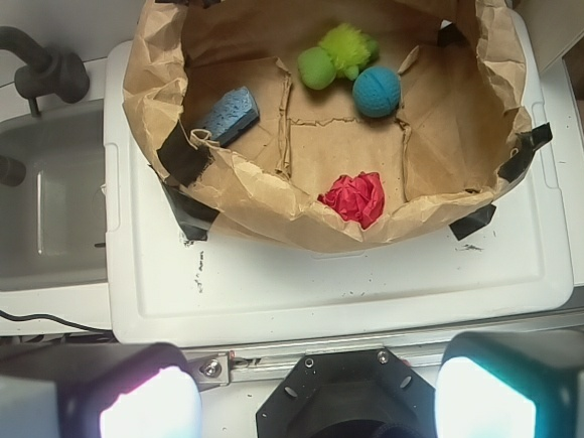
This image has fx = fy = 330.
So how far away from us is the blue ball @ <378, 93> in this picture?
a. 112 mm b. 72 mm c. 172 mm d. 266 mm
d
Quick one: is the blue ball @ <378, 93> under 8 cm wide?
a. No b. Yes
b
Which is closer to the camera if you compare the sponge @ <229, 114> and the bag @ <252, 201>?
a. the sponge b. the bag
b
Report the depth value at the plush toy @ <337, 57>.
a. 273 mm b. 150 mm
a
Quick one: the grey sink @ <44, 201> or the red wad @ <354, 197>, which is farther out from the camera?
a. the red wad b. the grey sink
b
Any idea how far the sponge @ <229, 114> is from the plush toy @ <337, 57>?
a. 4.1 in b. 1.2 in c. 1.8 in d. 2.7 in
a
